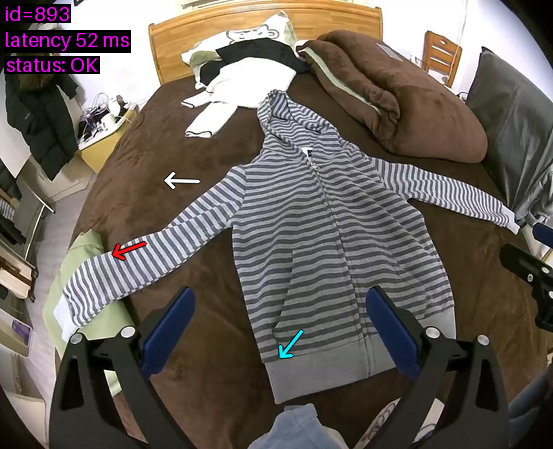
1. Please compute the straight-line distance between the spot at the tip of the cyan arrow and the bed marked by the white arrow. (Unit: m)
0.513m
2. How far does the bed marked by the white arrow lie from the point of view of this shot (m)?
0.521m
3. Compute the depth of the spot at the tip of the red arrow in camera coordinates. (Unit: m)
0.345m
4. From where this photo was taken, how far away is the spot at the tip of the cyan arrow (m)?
0.284m
